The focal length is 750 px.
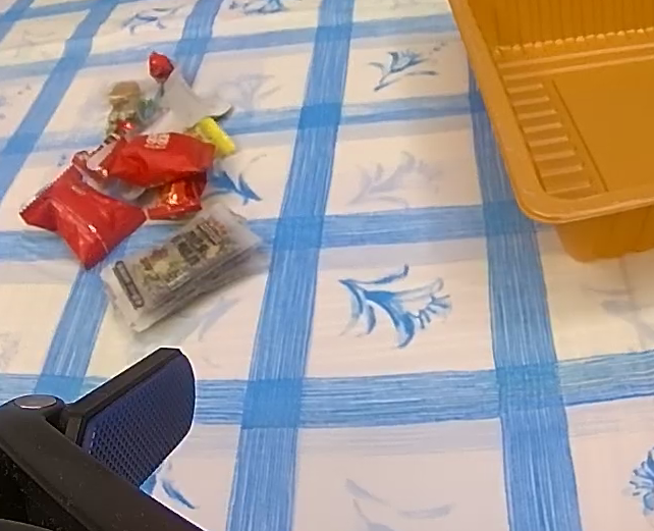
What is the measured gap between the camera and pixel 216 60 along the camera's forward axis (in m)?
0.576

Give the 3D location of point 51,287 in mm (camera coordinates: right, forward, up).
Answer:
(-163, 434, -16)

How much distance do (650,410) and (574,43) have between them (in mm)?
305

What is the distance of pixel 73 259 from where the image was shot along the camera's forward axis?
0.447 m

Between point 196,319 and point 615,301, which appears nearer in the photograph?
point 615,301

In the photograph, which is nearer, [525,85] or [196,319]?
[196,319]

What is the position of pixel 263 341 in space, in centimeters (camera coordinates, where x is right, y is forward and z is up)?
(-3.2, 38.0, -3.8)

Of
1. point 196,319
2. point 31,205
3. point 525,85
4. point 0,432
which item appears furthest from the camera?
point 525,85

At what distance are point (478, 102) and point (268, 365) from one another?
0.231 metres

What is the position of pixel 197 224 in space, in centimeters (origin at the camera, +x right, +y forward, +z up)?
(-7.2, 41.7, 2.1)

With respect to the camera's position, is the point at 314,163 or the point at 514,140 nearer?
the point at 514,140

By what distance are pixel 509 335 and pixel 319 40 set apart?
0.314 m

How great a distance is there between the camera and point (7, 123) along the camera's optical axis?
1.877 feet

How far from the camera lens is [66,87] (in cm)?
59.1

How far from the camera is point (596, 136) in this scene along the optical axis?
1.444 feet

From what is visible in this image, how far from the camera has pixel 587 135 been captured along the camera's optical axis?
44.1 centimetres

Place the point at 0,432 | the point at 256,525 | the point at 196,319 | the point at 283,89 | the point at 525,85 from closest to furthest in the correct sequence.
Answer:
the point at 0,432, the point at 256,525, the point at 196,319, the point at 525,85, the point at 283,89

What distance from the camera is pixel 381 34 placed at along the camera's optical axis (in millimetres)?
564

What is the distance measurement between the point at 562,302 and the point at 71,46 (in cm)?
49.0

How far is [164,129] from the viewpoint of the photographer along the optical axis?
49.0cm

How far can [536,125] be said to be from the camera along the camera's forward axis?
45.4 centimetres

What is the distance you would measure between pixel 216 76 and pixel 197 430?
303mm
